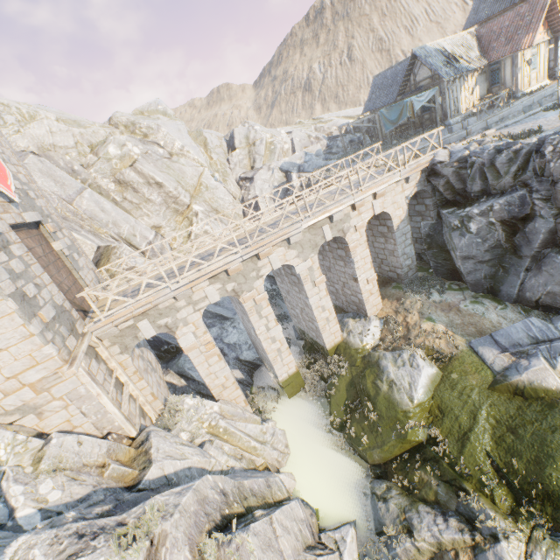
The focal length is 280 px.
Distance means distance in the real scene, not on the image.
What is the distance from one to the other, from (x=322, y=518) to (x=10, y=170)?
17.7m

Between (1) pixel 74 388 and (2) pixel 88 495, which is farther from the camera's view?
(1) pixel 74 388

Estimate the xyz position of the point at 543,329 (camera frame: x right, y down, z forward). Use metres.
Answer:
(10.67, 2.00, 11.32)

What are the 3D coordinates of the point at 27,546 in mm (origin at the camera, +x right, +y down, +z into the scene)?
(-3980, 4200, 4414)

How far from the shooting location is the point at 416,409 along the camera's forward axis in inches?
420

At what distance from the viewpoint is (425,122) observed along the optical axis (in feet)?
83.5

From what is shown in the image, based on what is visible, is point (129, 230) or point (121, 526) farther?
point (129, 230)

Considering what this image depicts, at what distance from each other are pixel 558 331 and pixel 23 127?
3191 centimetres

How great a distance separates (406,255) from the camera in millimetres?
15867

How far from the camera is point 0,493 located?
5.78 meters

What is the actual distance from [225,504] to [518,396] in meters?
10.4

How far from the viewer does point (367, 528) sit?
9211mm

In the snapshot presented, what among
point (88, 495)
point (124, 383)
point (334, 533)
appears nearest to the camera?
point (88, 495)

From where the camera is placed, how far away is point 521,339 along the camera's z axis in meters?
11.4

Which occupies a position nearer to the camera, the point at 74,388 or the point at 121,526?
the point at 121,526

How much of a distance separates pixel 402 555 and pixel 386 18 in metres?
108

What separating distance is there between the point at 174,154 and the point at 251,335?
21.8 metres

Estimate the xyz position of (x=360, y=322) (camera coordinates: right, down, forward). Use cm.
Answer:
(451, 239, 1578)

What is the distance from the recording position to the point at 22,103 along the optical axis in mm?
21344

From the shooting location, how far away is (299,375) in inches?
576

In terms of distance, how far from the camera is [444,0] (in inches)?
2859

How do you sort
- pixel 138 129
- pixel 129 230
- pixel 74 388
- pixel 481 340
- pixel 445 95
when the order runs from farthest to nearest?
pixel 138 129, pixel 445 95, pixel 129 230, pixel 481 340, pixel 74 388

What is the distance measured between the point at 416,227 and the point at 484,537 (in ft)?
47.8
